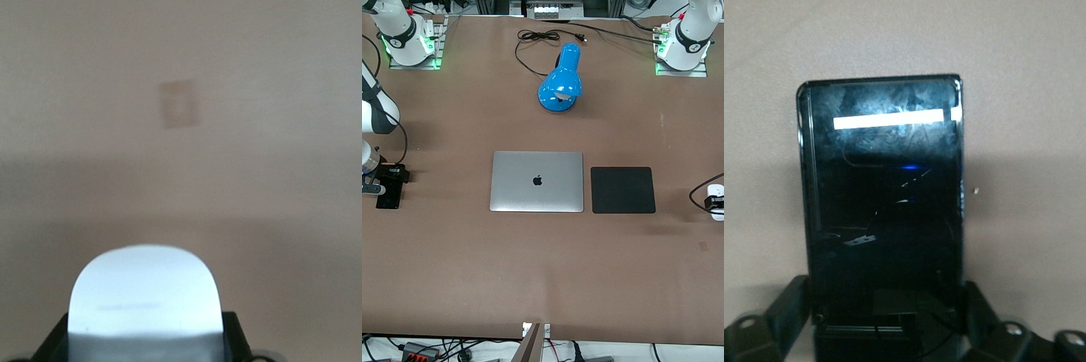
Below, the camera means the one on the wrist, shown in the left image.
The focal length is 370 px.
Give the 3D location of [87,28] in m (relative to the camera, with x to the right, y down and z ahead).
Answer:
(-0.057, -0.093, 0.225)

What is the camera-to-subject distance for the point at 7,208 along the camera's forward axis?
23.6 centimetres

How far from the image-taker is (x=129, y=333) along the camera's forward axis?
0.136 meters

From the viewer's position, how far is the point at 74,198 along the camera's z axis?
0.777ft

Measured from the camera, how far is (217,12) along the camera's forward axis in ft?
0.746

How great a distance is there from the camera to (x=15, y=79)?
22.6 cm

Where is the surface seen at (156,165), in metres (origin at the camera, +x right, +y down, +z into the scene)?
(-0.016, -0.010, 0.237)

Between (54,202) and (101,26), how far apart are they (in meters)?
0.113

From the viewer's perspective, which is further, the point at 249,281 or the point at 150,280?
the point at 249,281

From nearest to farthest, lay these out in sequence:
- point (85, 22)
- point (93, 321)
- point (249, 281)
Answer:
1. point (93, 321)
2. point (85, 22)
3. point (249, 281)

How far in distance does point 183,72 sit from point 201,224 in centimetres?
9.8

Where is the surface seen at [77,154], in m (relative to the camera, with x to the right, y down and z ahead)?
(-0.065, -0.017, 0.234)

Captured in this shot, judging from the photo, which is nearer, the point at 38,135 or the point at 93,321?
the point at 93,321

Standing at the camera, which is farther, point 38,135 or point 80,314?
point 38,135

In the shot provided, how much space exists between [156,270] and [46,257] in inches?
4.91

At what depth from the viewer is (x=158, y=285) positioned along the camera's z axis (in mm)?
143

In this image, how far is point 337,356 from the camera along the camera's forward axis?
0.259 m

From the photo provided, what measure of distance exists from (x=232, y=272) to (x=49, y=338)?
141mm

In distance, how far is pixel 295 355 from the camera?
257 mm

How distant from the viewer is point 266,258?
247 mm

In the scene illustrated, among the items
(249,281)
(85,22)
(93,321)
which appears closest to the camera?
(93,321)

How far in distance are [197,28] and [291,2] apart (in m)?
0.060

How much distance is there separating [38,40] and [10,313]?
0.178 m
